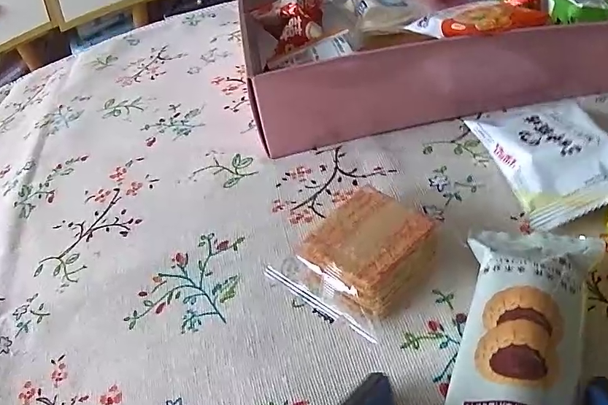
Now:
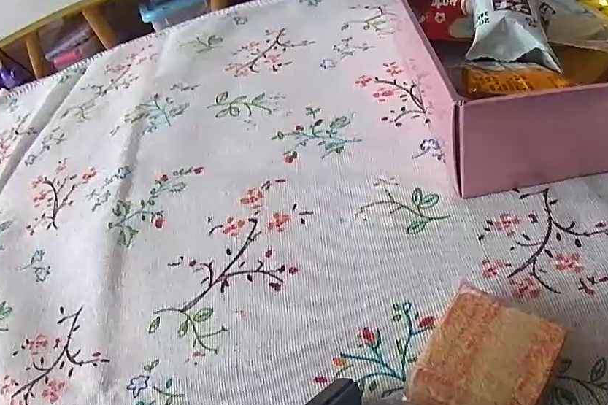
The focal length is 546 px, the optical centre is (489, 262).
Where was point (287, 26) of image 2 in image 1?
[169, 43]
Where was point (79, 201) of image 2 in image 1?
out of view
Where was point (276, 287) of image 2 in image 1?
[124, 233]
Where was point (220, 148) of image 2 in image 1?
[101, 140]
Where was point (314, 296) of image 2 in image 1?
[149, 235]
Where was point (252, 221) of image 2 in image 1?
[115, 190]
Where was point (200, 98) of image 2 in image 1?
[93, 105]
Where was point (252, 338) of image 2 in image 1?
[101, 269]
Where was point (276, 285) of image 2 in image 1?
[124, 232]
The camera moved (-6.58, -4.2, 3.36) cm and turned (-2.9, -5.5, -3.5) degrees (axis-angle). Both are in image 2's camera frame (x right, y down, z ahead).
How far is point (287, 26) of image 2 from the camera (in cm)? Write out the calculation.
Match in image 1: (169, 43)
Lens distortion: too large to triangulate
Estimated depth ≈ 31.1 cm
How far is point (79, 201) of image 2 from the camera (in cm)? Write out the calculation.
Match in image 1: out of view, so can't triangulate
Estimated depth ≈ 21.3 cm
